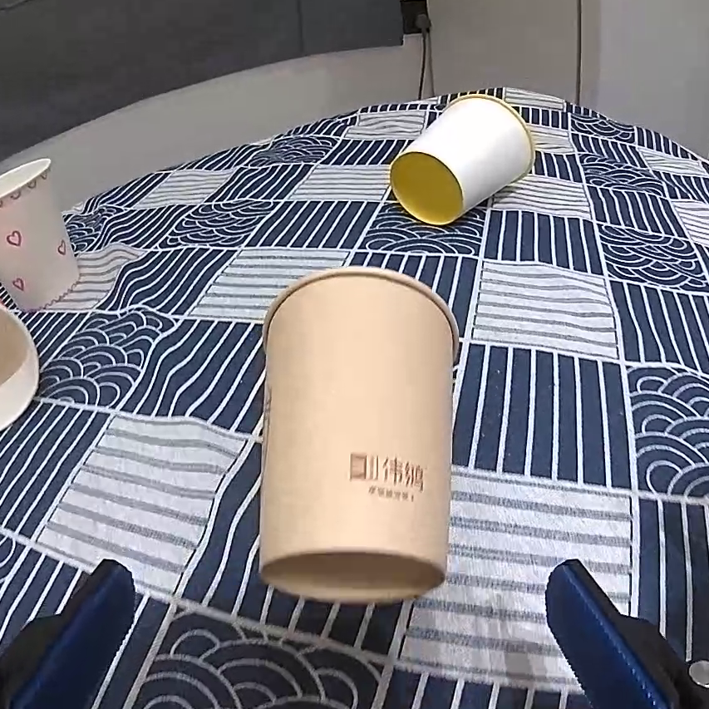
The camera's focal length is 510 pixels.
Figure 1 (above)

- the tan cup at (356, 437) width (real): 53 millimetres
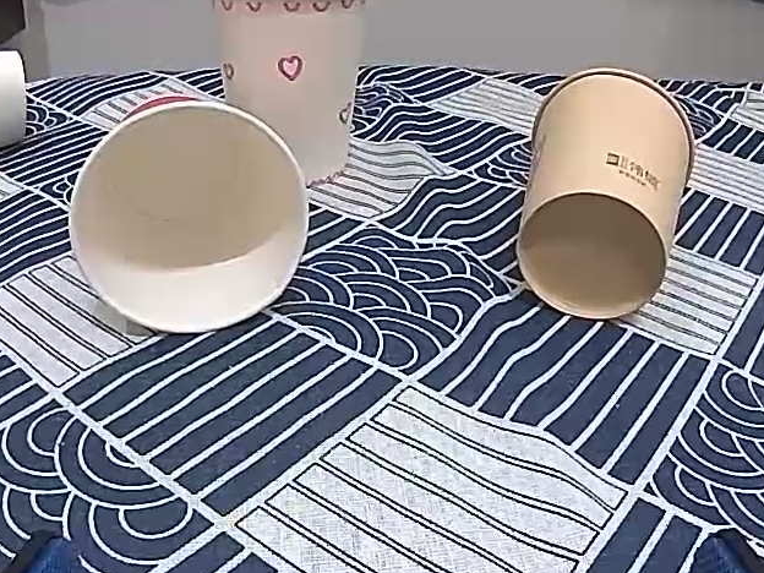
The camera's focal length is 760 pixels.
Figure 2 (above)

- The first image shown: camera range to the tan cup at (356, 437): 126 millimetres
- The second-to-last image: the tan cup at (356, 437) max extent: 97 millimetres
